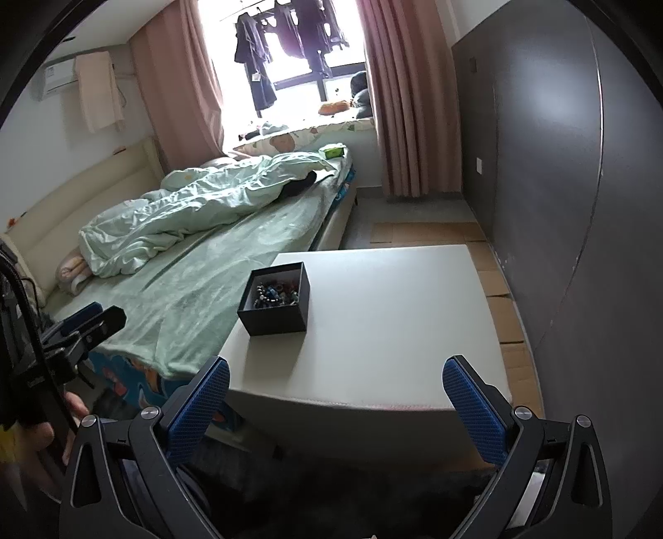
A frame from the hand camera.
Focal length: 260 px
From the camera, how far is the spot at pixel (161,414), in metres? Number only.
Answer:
0.062
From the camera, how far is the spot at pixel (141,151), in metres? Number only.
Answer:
1.771
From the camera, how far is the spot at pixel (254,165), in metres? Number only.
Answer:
1.326
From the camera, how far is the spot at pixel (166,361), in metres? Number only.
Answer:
0.393
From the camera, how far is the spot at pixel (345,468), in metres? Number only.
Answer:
0.572
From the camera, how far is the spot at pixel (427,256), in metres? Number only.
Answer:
0.501
